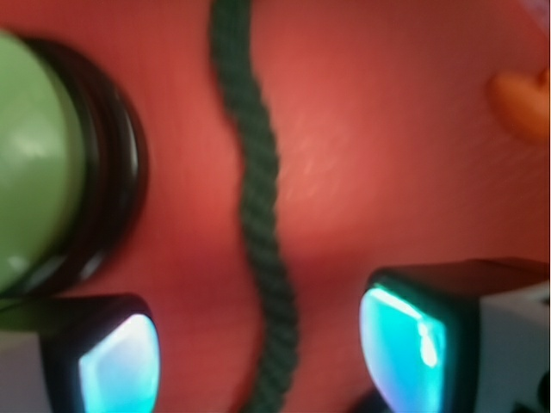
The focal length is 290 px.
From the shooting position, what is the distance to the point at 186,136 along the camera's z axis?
0.314 feet

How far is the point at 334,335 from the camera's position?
103 millimetres

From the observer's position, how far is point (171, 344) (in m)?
0.097

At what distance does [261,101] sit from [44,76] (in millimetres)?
62

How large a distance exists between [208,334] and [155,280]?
0.026 meters

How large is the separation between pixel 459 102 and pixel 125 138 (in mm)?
122

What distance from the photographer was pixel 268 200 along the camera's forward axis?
0.320ft

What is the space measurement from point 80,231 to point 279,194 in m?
0.061

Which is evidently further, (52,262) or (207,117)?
(207,117)

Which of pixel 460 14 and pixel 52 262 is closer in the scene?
pixel 52 262

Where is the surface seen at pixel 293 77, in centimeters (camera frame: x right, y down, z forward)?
(1.1, -4.7, 9.9)

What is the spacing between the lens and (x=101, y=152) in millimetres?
73

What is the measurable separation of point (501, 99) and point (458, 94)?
2.1 centimetres

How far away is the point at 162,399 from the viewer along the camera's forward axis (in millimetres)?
97

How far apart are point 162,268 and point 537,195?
156 millimetres

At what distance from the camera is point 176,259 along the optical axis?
9.6 centimetres

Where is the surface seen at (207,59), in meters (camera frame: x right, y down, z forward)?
(-0.019, -0.052, 0.096)

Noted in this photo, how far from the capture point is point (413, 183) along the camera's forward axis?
0.104m

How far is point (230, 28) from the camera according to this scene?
0.093 m

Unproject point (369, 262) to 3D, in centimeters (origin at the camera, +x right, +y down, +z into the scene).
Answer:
(4.0, 1.9, 10.4)
